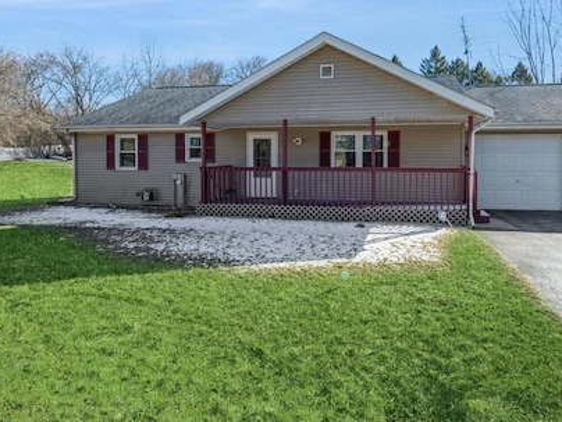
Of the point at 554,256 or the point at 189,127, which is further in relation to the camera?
the point at 189,127

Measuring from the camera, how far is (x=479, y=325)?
425 cm

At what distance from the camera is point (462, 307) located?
472 centimetres

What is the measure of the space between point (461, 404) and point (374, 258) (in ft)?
13.1

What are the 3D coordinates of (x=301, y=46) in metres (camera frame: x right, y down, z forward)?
(0.48, -3.73, 11.21)

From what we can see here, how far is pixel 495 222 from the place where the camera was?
10.8 meters

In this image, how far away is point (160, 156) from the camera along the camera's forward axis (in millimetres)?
14856

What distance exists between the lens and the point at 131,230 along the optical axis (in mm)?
10104

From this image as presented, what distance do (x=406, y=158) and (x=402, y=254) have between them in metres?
5.84

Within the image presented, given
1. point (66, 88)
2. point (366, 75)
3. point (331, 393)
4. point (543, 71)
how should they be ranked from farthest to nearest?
point (66, 88), point (543, 71), point (366, 75), point (331, 393)

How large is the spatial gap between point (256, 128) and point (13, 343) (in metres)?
9.95

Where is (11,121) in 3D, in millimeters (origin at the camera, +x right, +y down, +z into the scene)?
(-15183, -5078, 30155)

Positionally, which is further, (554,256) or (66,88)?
(66,88)

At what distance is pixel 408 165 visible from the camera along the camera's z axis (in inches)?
493

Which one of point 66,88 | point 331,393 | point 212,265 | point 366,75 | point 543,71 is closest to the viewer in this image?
point 331,393

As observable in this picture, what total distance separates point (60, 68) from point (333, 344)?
44.8m

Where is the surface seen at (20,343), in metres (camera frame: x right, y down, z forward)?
(-2.14, 1.10, 4.38)

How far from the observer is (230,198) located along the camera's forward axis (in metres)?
13.2

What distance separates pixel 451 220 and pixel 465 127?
3.04 meters

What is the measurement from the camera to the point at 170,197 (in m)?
14.8

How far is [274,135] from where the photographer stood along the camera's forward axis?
537 inches

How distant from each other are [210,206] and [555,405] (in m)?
10.2

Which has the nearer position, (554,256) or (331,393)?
(331,393)
